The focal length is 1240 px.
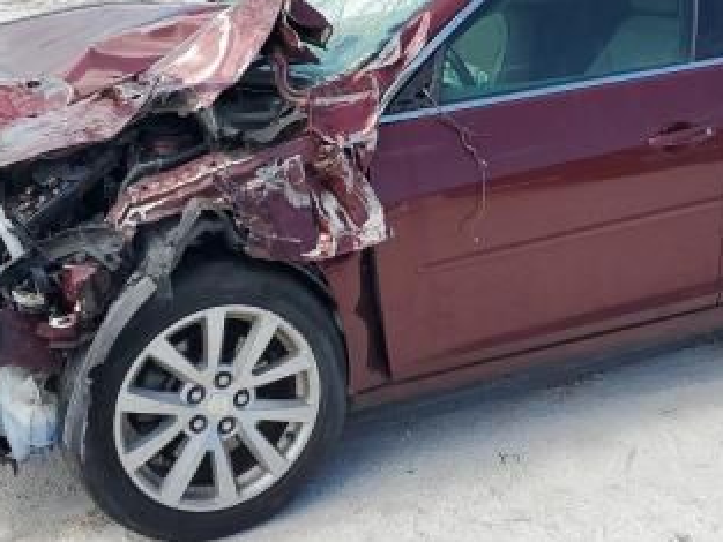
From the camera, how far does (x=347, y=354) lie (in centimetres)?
355

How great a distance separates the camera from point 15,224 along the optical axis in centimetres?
323

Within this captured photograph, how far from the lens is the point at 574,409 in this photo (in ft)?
13.6

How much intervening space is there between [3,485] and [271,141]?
1378mm

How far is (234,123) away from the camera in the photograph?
133 inches

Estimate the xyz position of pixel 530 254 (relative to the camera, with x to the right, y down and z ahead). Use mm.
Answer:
(505, -48, 3681)

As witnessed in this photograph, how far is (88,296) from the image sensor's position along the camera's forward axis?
3166mm

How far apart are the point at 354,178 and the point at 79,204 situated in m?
0.73

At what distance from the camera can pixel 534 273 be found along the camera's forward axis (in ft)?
12.2

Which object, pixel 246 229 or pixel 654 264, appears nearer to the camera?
pixel 246 229

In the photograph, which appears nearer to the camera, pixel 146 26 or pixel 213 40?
pixel 213 40

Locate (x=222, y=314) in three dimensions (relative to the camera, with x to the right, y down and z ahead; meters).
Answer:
(-0.36, 0.11, 3.30)

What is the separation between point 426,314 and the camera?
11.8ft

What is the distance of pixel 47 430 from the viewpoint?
3274 mm

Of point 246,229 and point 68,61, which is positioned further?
point 68,61

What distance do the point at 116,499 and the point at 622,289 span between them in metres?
1.66

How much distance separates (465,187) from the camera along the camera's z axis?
352cm

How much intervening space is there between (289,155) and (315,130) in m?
0.10

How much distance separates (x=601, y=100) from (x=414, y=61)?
626mm

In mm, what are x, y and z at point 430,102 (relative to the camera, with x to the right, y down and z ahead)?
(199, -485, 3540)

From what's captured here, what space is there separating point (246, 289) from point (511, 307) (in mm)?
859
